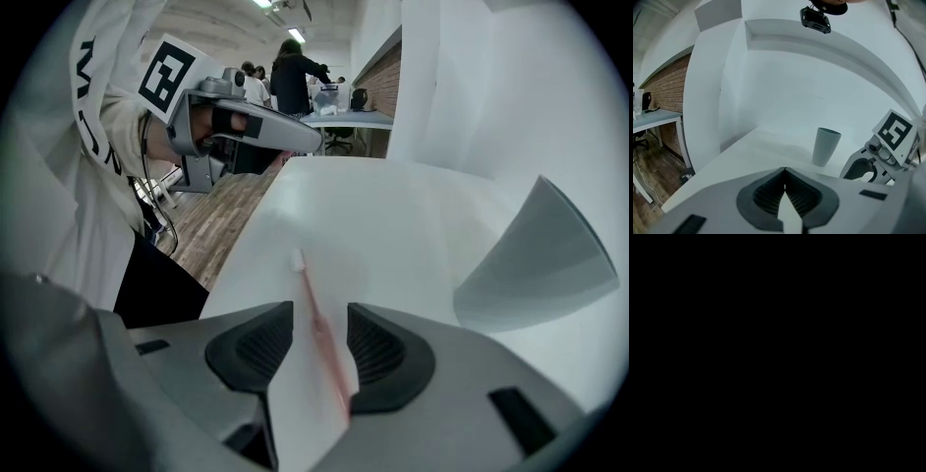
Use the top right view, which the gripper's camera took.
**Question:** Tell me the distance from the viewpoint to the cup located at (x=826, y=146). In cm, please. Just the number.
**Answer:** 21.6

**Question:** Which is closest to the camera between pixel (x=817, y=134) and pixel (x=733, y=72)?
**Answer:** pixel (x=817, y=134)

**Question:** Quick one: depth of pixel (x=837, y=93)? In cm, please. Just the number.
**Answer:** 52.2

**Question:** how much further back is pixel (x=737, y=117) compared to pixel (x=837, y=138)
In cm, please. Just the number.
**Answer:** 37.3

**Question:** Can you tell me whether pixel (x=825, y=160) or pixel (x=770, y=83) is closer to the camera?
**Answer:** pixel (x=825, y=160)

